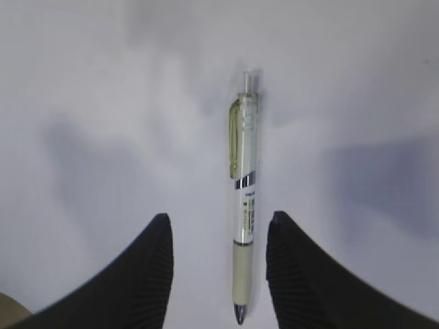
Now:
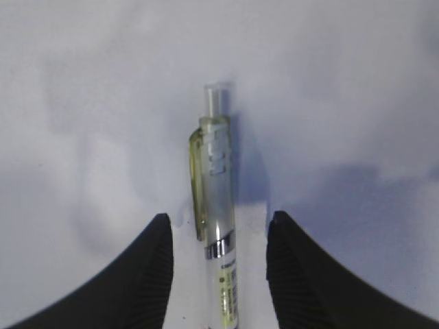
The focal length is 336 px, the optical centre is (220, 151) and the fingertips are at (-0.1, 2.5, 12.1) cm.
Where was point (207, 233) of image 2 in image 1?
[237, 172]
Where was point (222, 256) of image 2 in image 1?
[247, 187]
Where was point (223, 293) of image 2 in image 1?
[245, 213]
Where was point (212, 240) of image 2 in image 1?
[240, 176]
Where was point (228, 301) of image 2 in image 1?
[248, 220]
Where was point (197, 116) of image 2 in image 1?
[237, 91]
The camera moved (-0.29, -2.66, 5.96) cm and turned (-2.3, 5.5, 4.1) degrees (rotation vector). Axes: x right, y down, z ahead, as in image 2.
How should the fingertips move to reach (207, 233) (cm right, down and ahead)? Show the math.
Match in image 1: (237, 172)
Lens distortion: small
With the camera's turn undone = (237, 172) rotated by (2.3, -5.5, -4.1) degrees = (206, 158)
Parallax in y = 158 - 233 = -75 px
Pixels from centre = 158 - 151 = 7 px
Depth = (focal length * move down - pixels from centre * move ahead) / parallax = (336 * (-2.66) - 7 * 5.96) / (-75) = (-893.76 - 41.72) / (-75) = -935.48 / (-75) = 12.5 cm
Right of the camera = (x - centre x) * depth / focal length = (207 - 220) * 12.5 / 336 = -0.5 cm
Down from the camera = (y - centre y) * depth / focal length = (233 - 151) * 12.5 / 336 = 3.1 cm
Offset = (right, down, depth) - fingertips = (-0.5, 3.1, 12.5) - (-0.1, 2.5, 12.1) = (-0.4, 0.6, 0.4) cm
Is that point where the fingertips would close? yes
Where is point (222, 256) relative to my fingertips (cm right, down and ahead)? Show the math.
Match in image 1: (247, 187)
Lens distortion: small
With the camera's turn undone = (247, 187) rotated by (2.3, -5.5, -4.1) degrees = (217, 172)
Parallax in y = 172 - 256 = -84 px
Pixels from centre = 172 - 151 = 21 px
Depth = (focal length * move down - pixels from centre * move ahead) / parallax = (336 * (-2.66) - 21 * 5.96) / (-84) = (-893.76 - 125.16) / (-84) = -1018.92 / (-84) = 12.1 cm
Right of the camera = (x - centre x) * depth / focal length = (222 - 220) * 12.1 / 336 = 0.1 cm
Down from the camera = (y - centre y) * depth / focal length = (256 - 151) * 12.1 / 336 = 3.8 cm
Offset = (right, down, depth) - fingertips = (0.1, 3.8, 12.1) - (-0.1, 2.5, 12.1) = (0.2, 1.3, 0.0) cm
Is that point where the fingertips would close? maybe
